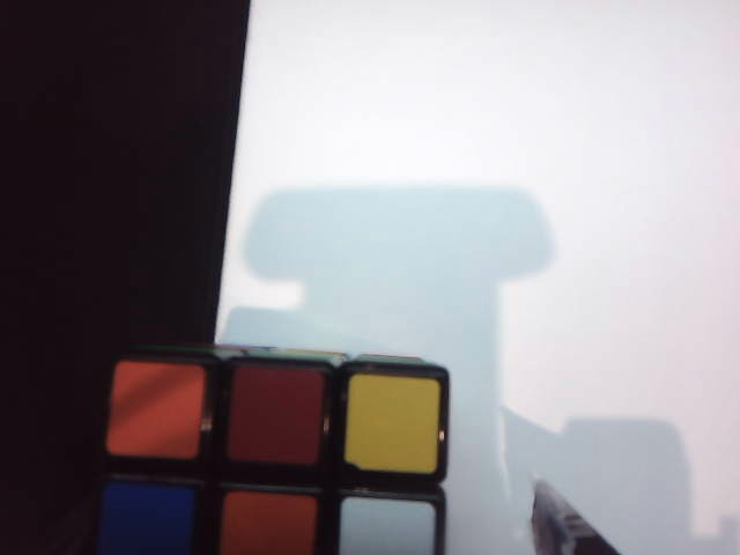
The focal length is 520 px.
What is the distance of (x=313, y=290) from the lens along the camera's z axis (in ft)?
0.484

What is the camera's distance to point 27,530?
13.9 centimetres

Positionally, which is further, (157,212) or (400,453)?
(157,212)

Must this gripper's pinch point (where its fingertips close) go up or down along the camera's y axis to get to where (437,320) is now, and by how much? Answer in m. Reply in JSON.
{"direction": "up", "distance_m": 0.025}

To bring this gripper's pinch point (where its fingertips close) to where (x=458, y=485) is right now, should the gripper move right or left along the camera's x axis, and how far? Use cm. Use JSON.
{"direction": "right", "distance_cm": 3.1}

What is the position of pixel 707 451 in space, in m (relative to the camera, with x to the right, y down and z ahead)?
(0.089, 0.047, 0.142)

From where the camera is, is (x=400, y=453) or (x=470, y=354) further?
(x=470, y=354)

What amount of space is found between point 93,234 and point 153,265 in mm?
19

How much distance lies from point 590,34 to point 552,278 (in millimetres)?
73

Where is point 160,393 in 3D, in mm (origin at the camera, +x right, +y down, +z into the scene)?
(-36, 20, 88)

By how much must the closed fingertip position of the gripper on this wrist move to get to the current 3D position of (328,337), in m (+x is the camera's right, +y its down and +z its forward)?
(-0.004, -0.020, 0.050)

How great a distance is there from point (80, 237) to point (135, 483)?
87 mm

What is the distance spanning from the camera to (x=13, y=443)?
0.465 feet

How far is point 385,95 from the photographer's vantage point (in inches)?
6.04

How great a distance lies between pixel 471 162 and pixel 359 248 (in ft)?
0.133

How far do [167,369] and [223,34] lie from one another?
0.108 metres

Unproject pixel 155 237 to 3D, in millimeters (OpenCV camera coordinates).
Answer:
(-62, -11, 147)

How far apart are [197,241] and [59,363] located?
0.050 m

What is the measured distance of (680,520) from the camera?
140 mm

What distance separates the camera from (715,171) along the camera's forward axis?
0.492 ft

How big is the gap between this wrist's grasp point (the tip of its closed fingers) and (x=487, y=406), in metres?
0.062

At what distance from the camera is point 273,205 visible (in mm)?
150

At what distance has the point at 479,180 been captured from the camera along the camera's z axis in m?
0.150

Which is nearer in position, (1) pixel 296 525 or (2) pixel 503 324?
(1) pixel 296 525

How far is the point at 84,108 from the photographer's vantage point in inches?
5.98
